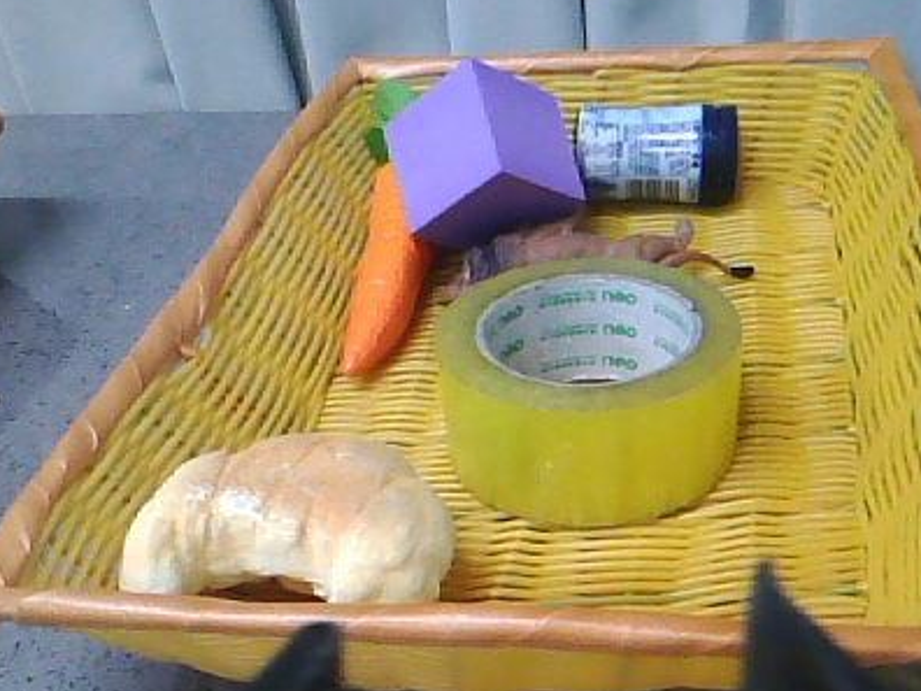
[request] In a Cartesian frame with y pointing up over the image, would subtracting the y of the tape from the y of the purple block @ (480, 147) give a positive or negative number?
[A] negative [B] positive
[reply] B
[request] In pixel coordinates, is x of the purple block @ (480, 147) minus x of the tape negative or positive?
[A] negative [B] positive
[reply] A
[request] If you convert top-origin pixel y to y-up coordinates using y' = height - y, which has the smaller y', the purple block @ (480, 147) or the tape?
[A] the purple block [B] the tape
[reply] B
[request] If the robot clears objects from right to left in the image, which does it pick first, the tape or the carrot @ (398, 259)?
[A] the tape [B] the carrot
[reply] A
